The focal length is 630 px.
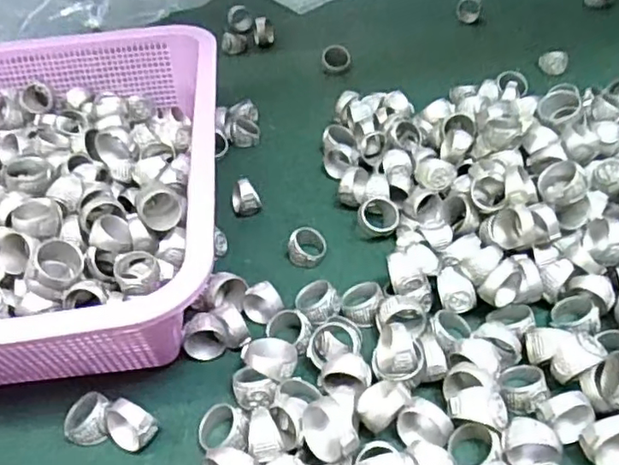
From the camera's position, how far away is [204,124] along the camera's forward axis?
0.39 m

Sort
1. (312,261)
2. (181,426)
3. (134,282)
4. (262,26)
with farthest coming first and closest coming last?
(262,26) → (312,261) → (134,282) → (181,426)

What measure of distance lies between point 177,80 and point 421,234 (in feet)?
0.80

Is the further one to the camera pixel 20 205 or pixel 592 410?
pixel 20 205

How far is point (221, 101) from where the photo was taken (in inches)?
22.29

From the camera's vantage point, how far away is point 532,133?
411mm

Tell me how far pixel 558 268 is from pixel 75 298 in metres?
0.27

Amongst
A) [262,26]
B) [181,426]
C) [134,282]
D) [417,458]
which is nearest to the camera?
[417,458]

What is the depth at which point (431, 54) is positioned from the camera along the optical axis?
60.9 cm

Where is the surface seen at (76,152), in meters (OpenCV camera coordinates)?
(-0.156, -0.054, 0.426)

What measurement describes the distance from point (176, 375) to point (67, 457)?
0.07 meters

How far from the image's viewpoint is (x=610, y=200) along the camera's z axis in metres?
0.40

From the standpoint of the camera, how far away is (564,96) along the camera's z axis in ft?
1.40

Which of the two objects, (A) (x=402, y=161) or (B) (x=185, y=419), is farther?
(A) (x=402, y=161)

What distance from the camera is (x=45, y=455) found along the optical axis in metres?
0.32

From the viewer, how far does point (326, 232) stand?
42.5cm

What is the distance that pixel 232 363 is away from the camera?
348 millimetres

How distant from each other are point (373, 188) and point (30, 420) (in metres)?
0.25

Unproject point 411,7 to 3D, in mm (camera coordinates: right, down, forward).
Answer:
(108, -238, 669)

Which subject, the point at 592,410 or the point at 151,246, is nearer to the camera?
the point at 592,410

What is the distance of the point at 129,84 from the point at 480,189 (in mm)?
286

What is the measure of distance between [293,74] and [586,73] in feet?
0.85

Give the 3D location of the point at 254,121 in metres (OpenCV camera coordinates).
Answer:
(-0.045, -0.091, 0.520)
